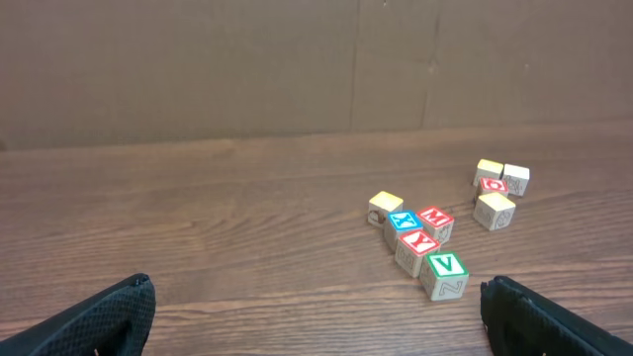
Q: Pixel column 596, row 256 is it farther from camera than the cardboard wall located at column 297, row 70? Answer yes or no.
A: No
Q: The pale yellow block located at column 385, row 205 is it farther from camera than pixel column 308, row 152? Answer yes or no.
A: No
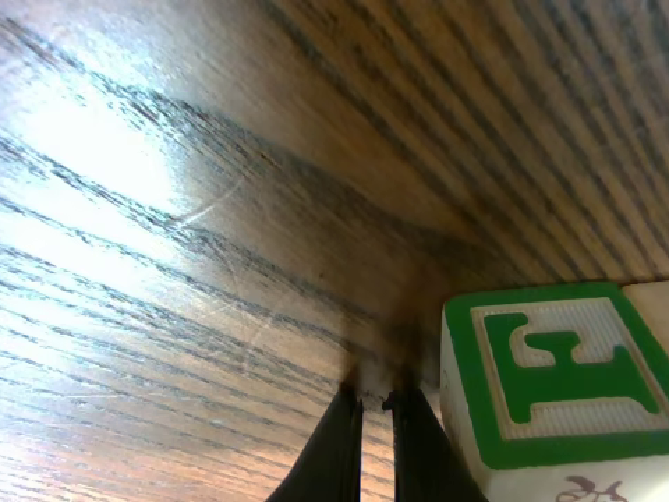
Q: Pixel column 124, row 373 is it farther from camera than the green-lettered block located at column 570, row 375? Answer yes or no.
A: Yes
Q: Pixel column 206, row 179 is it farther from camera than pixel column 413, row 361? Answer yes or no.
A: No
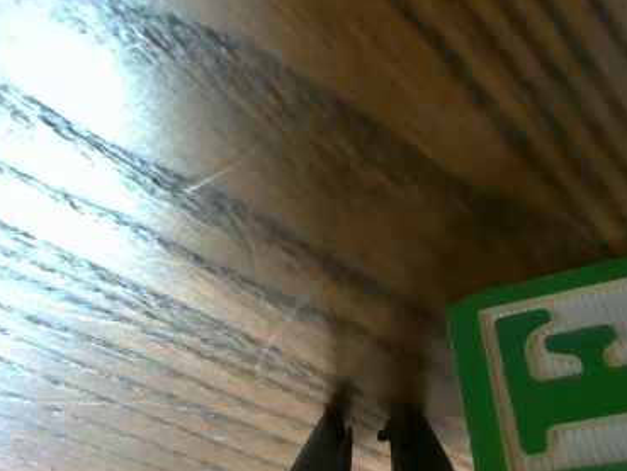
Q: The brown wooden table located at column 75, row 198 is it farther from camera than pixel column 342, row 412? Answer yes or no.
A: No
